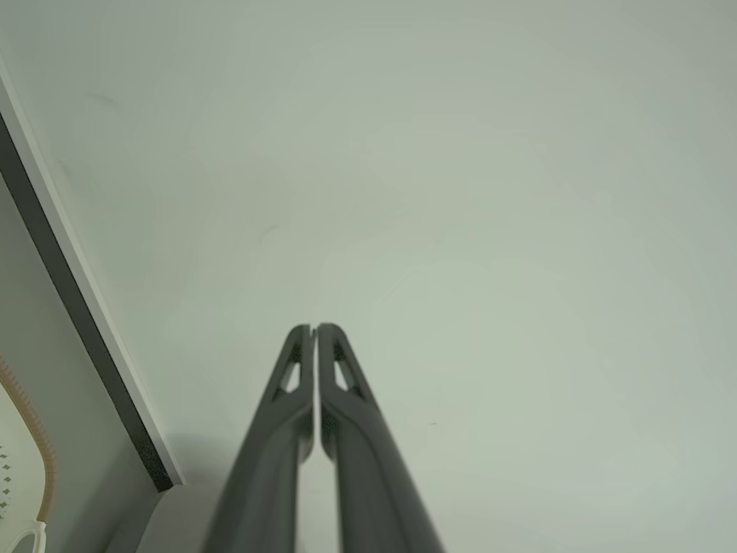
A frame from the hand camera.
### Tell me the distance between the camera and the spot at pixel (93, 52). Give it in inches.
It's 18.9 in away.

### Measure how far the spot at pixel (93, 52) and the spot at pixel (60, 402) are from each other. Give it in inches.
That's roughly 20.3 in.

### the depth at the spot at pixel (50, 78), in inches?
19.2 in, roughly.

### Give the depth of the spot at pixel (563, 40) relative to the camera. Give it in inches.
I'd say 20.7 in.

